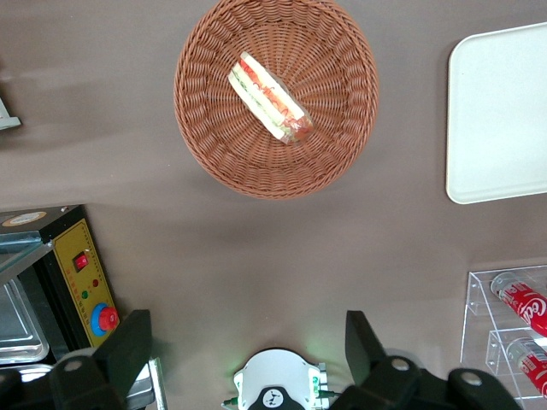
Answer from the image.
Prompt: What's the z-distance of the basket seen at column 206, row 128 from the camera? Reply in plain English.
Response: 20.6 in or so.

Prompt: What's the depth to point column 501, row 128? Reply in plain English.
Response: It's 21.0 in away.

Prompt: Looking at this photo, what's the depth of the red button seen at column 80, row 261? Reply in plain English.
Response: 22.1 in or so.

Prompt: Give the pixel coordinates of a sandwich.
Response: column 269, row 97

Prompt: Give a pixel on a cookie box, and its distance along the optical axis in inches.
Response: I don't see any cookie box in this image.

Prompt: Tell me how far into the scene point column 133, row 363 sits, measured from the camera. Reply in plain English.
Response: It's 5.1 in away.

